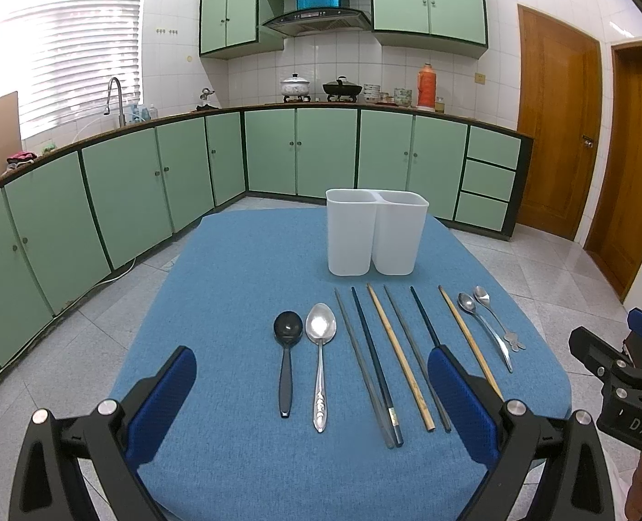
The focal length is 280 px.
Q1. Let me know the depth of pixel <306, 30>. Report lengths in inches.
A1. 72.2 inches

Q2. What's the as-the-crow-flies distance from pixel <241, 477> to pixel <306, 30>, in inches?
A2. 107.5 inches

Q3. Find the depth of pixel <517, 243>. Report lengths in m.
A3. 1.699 meters

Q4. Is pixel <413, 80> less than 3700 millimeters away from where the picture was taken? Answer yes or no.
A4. yes

